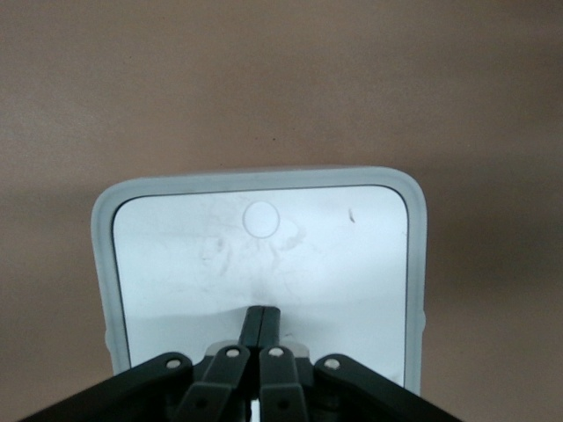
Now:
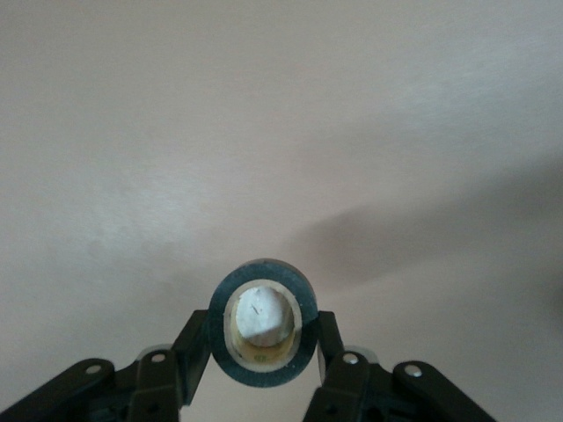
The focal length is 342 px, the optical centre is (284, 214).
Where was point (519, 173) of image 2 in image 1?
[95, 73]
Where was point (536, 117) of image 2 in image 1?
[117, 19]
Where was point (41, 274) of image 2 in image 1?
out of view
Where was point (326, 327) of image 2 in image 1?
on the gripper
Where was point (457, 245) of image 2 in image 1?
[26, 129]
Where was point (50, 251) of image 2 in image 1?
out of view
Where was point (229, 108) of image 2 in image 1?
out of view
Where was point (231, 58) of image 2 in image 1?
out of view
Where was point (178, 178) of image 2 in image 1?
out of view
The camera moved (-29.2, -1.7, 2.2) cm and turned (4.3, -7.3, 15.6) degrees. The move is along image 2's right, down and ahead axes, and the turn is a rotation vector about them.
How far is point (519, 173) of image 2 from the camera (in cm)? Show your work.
Same point in image 1: (95, 73)
Lens distortion: small
Without the rotation = (95, 73) rotated by (-4.3, 7.3, -15.6) degrees = (127, 155)
Disparity in x = 127 - 519 = -392 px
Pixels from centre = 127 - 284 = -157 px
Depth = (focal length · move right - pixels from centre · move ahead) / disparity = (342 · (-29.2) - (-157) · 2.2) / (-392) = (-9986.4 - (-345.4)) / (-392) = -9641 / (-392) = 24.6 cm
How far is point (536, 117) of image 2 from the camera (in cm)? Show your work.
Same point in image 1: (117, 19)
Lens distortion: small
Without the rotation = (117, 19) rotated by (-4.3, 7.3, -15.6) degrees = (134, 102)
Disparity in x = 134 - 536 = -402 px
Pixels from centre = 134 - 284 = -150 px
Depth = (focal length · move right - pixels from centre · move ahead) / disparity = (342 · (-29.2) - (-150) · 2.2) / (-402) = (-9986.4 - (-330)) / (-402) = -9656.4 / (-402) = 24.0 cm
